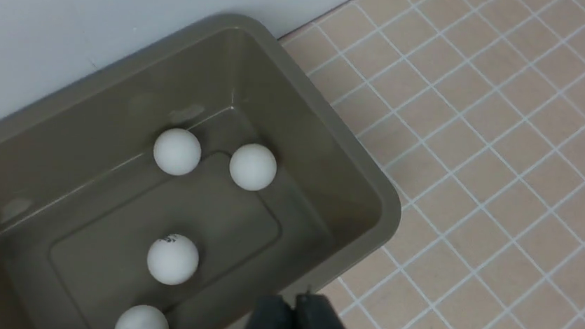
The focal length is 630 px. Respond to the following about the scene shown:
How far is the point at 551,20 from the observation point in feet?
2.14

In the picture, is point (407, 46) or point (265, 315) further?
point (407, 46)

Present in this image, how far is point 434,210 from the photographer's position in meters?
0.56

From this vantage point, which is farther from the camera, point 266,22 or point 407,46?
point 407,46

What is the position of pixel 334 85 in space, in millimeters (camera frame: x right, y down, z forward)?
(40, -75, 603)

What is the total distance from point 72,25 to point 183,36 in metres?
0.10

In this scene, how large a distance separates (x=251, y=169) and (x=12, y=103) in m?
0.19

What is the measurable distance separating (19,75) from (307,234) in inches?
10.09

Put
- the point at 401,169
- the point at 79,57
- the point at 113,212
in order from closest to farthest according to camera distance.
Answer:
the point at 79,57
the point at 113,212
the point at 401,169

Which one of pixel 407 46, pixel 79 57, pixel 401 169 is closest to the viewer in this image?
pixel 79 57

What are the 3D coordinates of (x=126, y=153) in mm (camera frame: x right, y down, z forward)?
(-144, -9, 545)

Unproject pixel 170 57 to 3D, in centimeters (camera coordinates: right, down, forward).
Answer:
(-9.5, -8.3, 49.4)

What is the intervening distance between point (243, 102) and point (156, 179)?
0.10 metres

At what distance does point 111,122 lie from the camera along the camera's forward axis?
505mm

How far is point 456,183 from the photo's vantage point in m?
0.57

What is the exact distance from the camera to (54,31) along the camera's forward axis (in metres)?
0.43

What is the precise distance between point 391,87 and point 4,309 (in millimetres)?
384

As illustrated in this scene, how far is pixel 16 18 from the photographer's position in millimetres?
397

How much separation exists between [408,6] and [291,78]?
0.695 feet

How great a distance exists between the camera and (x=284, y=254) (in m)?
0.53

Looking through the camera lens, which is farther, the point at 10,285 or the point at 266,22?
the point at 266,22

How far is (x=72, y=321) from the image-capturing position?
0.49 metres

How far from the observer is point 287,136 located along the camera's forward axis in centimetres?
53.4
